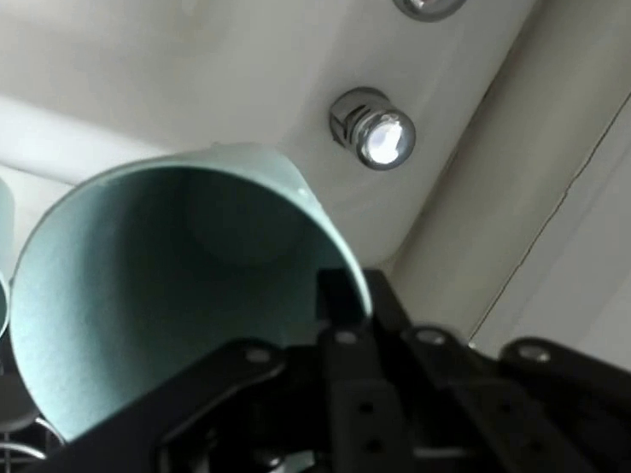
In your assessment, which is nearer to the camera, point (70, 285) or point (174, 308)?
point (70, 285)

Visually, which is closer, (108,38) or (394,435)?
(394,435)

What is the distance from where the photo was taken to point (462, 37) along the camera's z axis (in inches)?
17.43

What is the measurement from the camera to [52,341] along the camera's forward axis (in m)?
0.149

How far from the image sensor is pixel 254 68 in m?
0.419

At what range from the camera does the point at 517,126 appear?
442 mm

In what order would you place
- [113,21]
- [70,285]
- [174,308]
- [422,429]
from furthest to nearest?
[113,21] > [174,308] > [70,285] > [422,429]

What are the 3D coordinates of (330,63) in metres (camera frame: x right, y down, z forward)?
(0.009, -0.118, 0.431)

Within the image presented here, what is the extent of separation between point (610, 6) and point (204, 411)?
0.396 metres

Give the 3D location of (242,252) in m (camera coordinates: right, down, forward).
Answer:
(-0.029, 0.006, 0.242)

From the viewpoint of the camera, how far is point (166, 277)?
0.696 feet

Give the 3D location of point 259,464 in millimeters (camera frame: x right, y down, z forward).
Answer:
(-11, 44, 122)

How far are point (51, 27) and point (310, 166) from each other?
197 millimetres

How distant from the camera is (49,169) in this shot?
0.405 m

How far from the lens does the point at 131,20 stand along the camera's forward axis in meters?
0.383

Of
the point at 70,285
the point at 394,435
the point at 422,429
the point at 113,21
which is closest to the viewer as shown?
the point at 394,435

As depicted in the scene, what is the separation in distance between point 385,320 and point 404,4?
13.07 inches

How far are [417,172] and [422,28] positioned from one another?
0.103 m

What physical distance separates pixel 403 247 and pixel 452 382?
407 millimetres

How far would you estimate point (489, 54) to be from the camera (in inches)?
17.77

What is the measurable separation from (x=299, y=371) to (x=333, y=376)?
18 millimetres

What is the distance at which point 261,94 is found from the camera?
1.404 ft

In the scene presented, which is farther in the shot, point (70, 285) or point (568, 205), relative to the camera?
point (568, 205)
